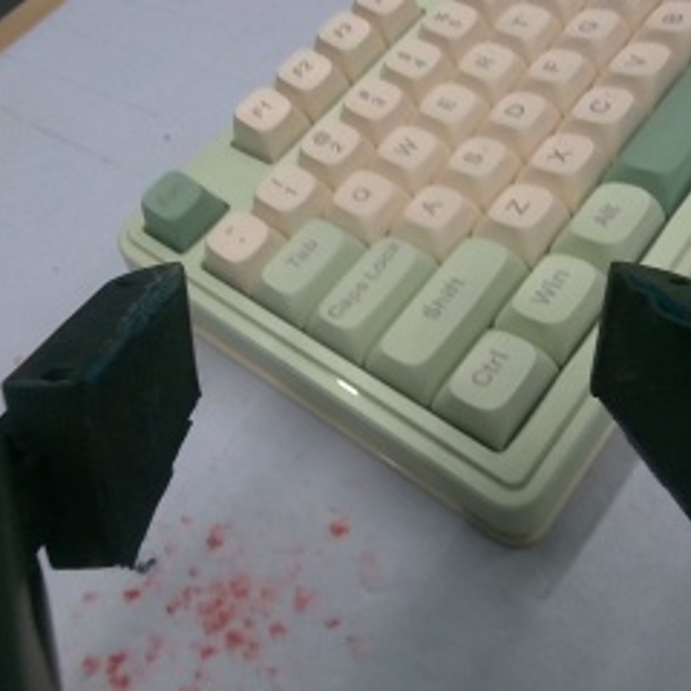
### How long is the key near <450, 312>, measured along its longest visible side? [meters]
0.040 m.

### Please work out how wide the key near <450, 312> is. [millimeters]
16 mm.

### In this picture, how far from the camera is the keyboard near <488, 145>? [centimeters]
16.0 cm.

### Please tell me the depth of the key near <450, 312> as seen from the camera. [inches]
5.4 in.

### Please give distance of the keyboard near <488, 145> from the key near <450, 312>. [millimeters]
51 mm.

